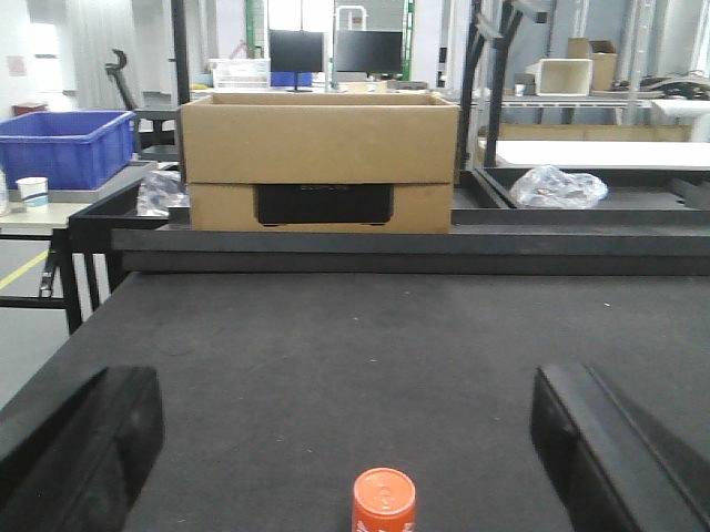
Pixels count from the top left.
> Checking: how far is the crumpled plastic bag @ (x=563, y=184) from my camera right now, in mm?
I'd say 1689 mm.
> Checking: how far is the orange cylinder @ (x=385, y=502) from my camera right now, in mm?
I'd say 400 mm.
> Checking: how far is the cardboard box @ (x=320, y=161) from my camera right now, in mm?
I'd say 922 mm.
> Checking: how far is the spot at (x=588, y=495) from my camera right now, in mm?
I'd say 81 mm.
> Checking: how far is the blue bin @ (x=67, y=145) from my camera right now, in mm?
I'd say 1462 mm.
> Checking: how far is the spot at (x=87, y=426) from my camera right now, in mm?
I'd say 87 mm.
